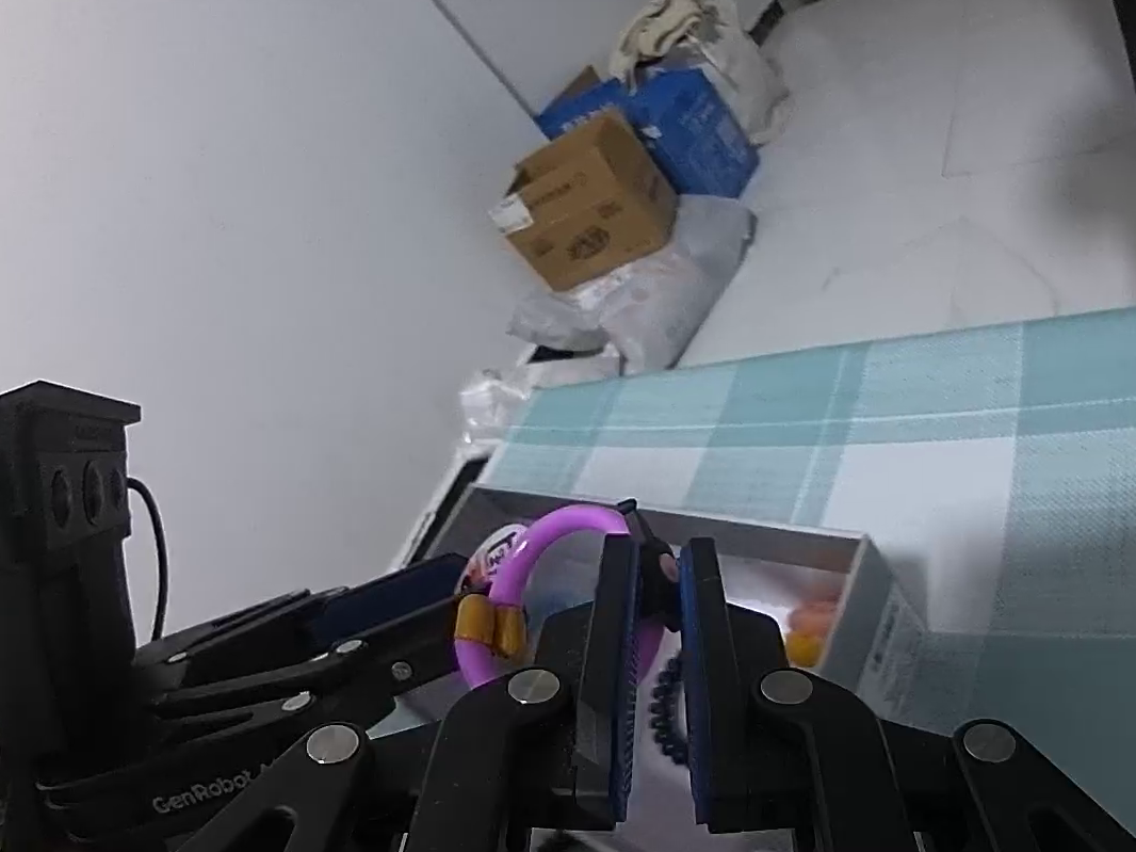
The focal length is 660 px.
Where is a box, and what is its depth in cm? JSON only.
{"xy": [585, 204], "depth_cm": 110.3}
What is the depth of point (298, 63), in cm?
91.6
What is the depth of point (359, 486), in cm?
101.9
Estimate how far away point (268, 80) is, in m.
0.877
